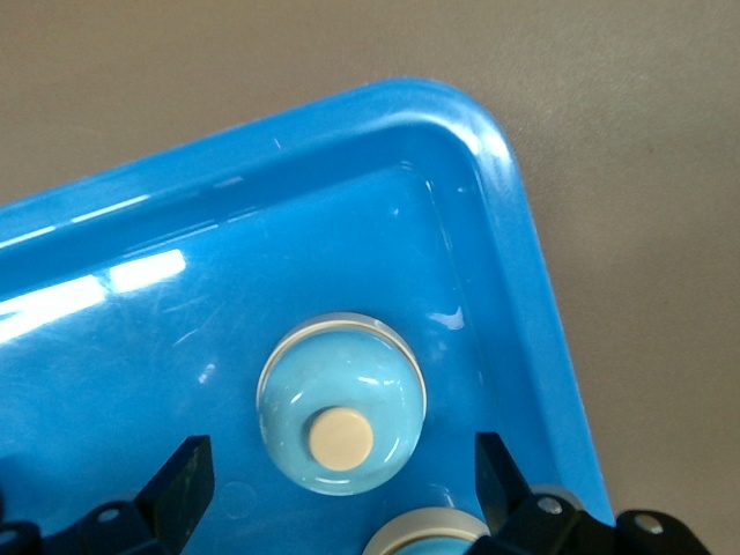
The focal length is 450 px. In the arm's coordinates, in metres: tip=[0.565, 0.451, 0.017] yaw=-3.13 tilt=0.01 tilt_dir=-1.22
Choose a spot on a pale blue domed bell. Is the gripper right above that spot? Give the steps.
Pale blue domed bell: pixel (340, 419)
Where the gripper would land: (343, 442)
Offset right in the picture ~ 0.001 m
Offset up in the picture ~ 0.019 m
Picture right, in the arm's axes = (cos(yaw), sin(yaw)) = (cos(-3.13), sin(-3.13)) = (-1.000, -0.012)
Picture up, in the arm's axes = (-sin(yaw), cos(yaw)) = (0.012, -1.000)
Move = offset right * picture right + offset up * picture up = 0.001 * (-1.000, -0.012) + 0.019 * (0.012, -1.000) = (-0.001, -0.019) m
New position = tip + move = (0.565, 0.451) + (-0.001, -0.019) = (0.564, 0.432) m
Length of the move = sqrt((-0.001)**2 + (-0.019)**2) = 0.019 m
Lined up (within 0.02 m)? 0.019 < 0.02, so yes
